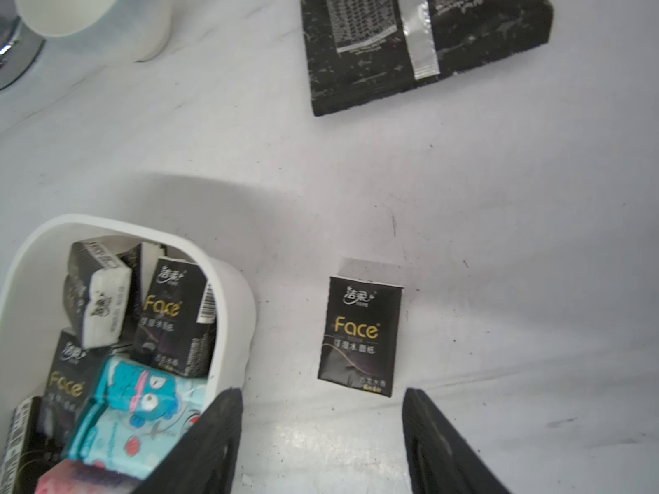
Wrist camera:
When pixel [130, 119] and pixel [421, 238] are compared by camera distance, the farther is pixel [130, 119].
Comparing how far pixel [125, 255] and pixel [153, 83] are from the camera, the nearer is pixel [125, 255].
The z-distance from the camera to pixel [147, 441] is 14.4 cm.
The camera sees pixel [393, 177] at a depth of 19.9 cm.
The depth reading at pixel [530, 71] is 19.0 cm.
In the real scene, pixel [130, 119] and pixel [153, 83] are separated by 3.8 cm, point to point.
